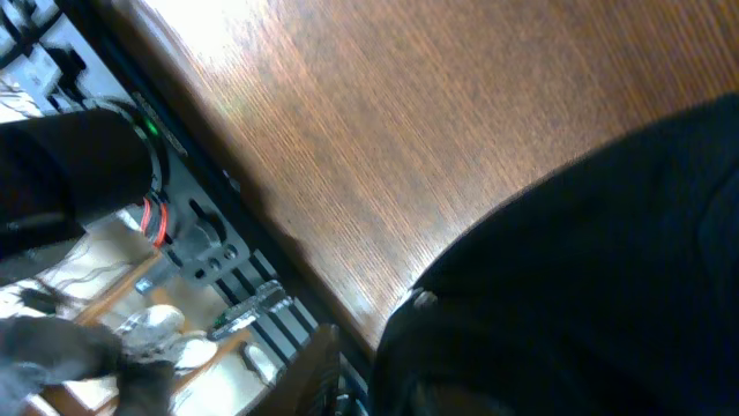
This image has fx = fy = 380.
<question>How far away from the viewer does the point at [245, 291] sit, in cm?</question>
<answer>approximately 28.4 centimetres</answer>
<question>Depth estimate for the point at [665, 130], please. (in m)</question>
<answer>approximately 0.174 metres</answer>
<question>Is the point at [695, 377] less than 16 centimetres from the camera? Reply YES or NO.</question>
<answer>NO</answer>
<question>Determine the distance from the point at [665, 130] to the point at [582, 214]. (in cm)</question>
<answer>approximately 5.3 centimetres</answer>
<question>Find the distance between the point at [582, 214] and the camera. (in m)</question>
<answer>approximately 0.195 metres</answer>
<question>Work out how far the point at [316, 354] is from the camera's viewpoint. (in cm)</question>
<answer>approximately 7.4 centimetres</answer>
